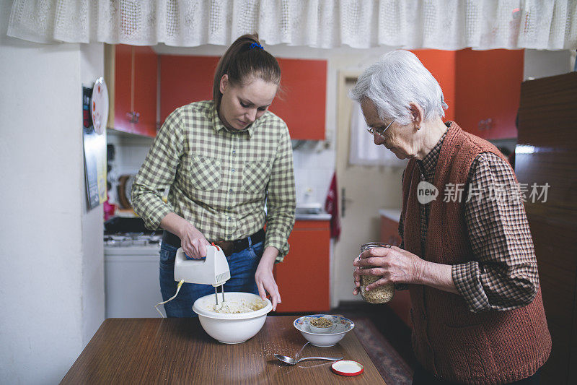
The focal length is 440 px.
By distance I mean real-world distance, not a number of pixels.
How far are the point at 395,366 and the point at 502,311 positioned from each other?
1839 mm

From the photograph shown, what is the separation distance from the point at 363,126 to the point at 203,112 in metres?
2.61

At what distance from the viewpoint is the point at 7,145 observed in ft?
5.69

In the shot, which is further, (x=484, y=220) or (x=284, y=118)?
(x=284, y=118)

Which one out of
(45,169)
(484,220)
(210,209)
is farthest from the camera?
(45,169)

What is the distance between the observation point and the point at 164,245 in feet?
5.00

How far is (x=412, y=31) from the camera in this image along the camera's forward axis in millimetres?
1579

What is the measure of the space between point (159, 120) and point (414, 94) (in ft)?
9.69

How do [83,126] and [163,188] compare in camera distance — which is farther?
[83,126]

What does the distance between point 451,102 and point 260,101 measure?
8.14 feet

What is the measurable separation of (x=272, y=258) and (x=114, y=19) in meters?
0.99

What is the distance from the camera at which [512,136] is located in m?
2.66

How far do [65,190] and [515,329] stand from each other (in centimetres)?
167

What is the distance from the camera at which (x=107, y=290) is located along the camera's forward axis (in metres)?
2.46

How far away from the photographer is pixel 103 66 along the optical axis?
82.5 inches

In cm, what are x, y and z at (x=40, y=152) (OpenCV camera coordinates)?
(-99, -16, 176)

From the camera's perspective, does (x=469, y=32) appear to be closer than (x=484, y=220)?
No

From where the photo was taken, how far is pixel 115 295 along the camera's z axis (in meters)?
2.47

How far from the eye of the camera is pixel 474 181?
99 centimetres

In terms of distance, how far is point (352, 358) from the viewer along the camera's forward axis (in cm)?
113

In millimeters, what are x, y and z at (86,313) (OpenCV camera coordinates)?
(-863, 517, 1878)

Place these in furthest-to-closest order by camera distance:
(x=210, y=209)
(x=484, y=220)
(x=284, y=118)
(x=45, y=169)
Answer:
(x=284, y=118)
(x=45, y=169)
(x=210, y=209)
(x=484, y=220)

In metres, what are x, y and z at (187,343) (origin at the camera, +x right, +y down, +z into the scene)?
(-0.28, 0.42, 1.21)
